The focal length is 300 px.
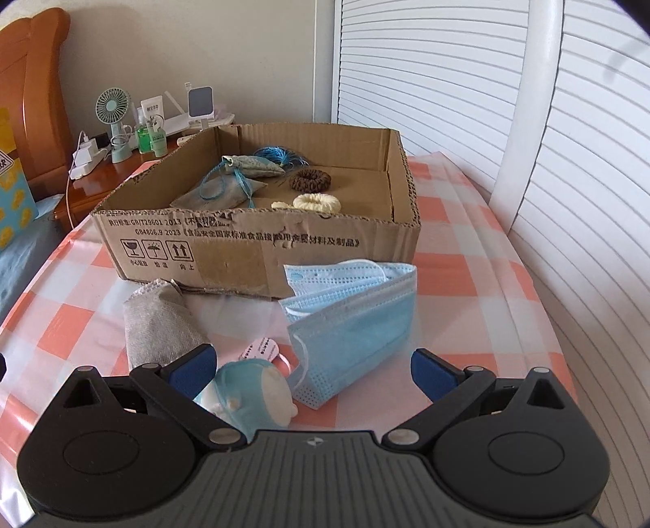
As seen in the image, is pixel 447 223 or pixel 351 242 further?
pixel 447 223

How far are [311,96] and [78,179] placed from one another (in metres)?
0.78

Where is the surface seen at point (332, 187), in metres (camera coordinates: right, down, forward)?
(0.022, -0.105, 0.338)

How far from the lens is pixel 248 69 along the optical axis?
0.77 m

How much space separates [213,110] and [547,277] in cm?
76.0

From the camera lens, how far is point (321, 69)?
2.691 ft

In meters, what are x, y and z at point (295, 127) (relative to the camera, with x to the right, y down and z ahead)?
(-0.023, -0.200, 0.364)

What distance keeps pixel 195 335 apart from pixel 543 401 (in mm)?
195

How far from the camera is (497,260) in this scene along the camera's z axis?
0.855ft

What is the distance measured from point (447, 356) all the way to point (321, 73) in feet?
3.19

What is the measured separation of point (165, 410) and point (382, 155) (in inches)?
15.24

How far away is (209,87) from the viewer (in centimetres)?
60.3

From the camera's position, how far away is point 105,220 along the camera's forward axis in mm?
195

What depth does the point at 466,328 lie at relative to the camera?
0.674 feet

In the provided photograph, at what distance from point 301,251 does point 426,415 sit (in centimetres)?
14.0

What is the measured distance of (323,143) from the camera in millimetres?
374

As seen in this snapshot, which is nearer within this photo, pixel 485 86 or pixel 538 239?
pixel 538 239

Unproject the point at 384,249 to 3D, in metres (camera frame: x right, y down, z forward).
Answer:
(0.043, -0.018, 0.179)

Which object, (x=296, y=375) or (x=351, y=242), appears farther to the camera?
(x=351, y=242)

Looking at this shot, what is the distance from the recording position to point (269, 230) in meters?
0.18

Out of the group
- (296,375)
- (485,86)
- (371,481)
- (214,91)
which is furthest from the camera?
(214,91)

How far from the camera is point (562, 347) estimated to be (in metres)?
0.27

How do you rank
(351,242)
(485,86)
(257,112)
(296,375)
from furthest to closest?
1. (257,112)
2. (485,86)
3. (351,242)
4. (296,375)
